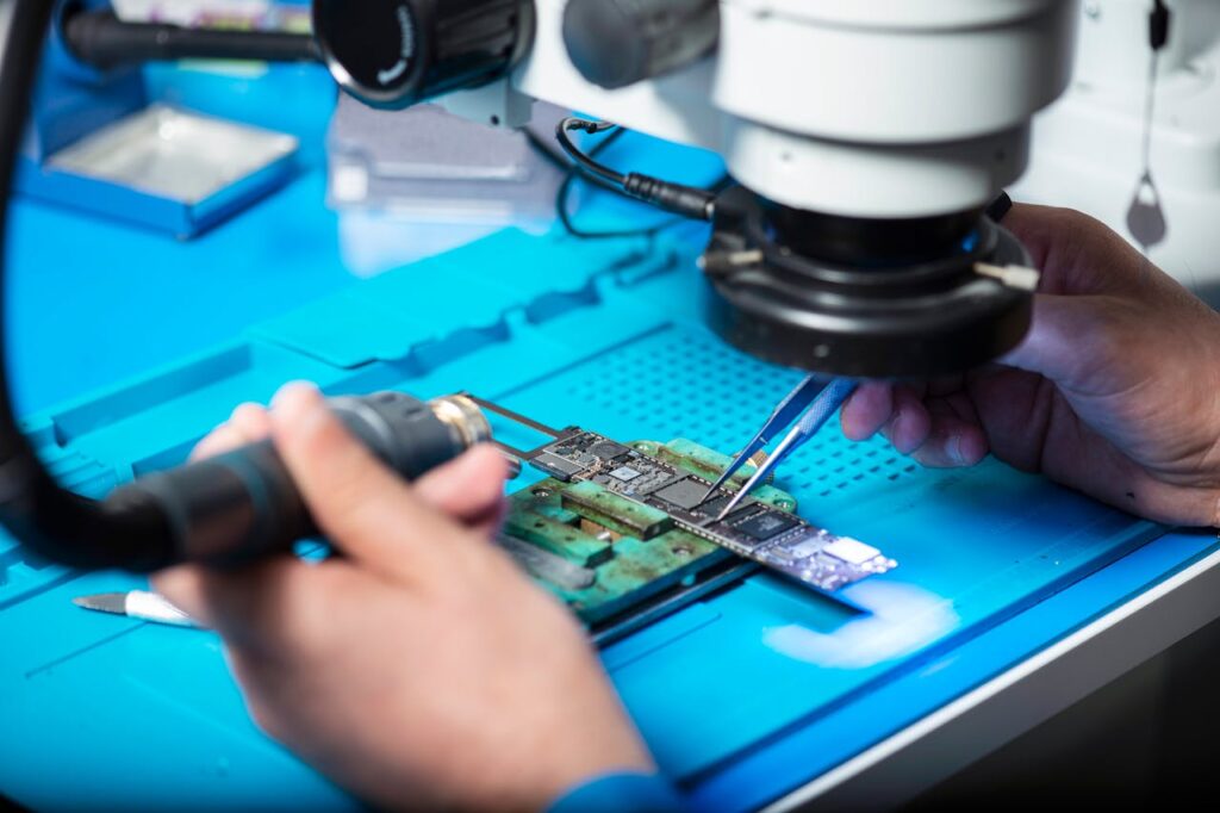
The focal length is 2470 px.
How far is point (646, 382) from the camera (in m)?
0.77
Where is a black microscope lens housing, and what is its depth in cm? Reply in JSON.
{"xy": [863, 290], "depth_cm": 57.2}
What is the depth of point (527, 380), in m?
0.77
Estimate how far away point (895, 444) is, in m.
0.71
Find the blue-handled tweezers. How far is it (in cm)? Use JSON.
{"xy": [786, 411], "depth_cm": 67.9}
